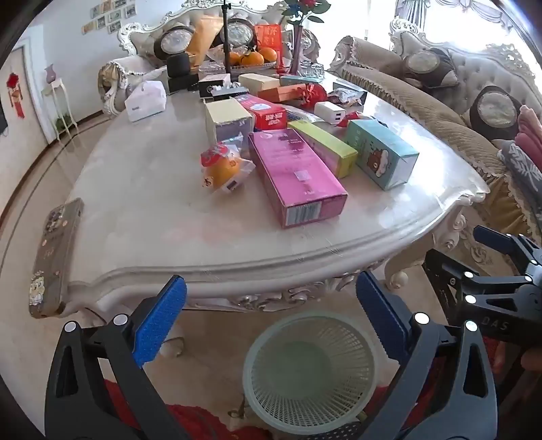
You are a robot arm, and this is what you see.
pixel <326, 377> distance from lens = 37 centimetres
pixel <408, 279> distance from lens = 61 centimetres
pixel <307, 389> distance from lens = 36 centimetres
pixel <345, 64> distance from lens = 107 centimetres
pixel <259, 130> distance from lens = 26 centimetres
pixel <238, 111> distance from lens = 22 centimetres
